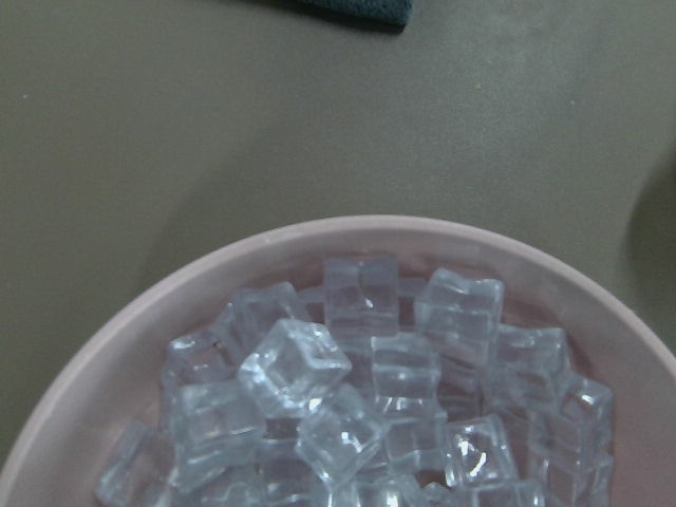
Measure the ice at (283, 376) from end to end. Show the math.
True size ≈ 3.1 cm
Edges: (259, 403), (328, 331)
Apparent size = √((328 − 259)² + (403 − 331)²) = 100 px
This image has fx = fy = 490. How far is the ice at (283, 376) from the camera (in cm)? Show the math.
Distance = focal length × true size ÷ apparent size = 490 × 3.1 ÷ 100 = 15.2 cm
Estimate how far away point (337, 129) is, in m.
0.229
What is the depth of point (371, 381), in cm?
16.1
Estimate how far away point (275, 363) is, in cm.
15.1
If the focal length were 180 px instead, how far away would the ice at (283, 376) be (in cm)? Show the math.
Distance = focal length × true size ÷ apparent size = 180 × 3.1 ÷ 100 = 5.6 cm
